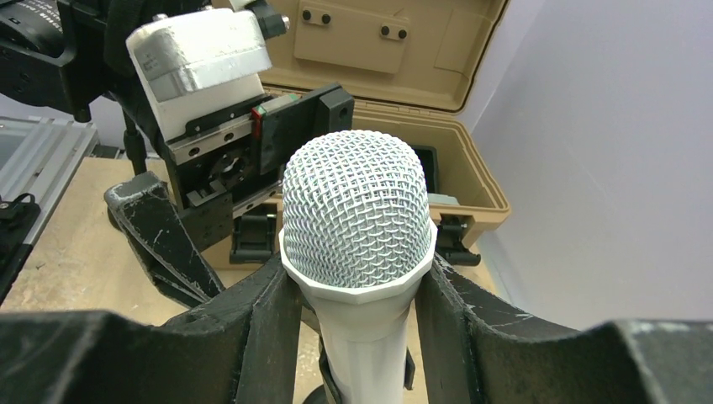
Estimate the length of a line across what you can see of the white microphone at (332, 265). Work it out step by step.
Actual size ~ 4.4 cm
Opposite edges: (282, 262), (426, 271)
Size in the image = sqrt((426 - 282)**2 + (271 - 262)**2) = 144 px
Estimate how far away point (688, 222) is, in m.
0.390
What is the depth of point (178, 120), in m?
0.175
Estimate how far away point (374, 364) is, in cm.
13.9
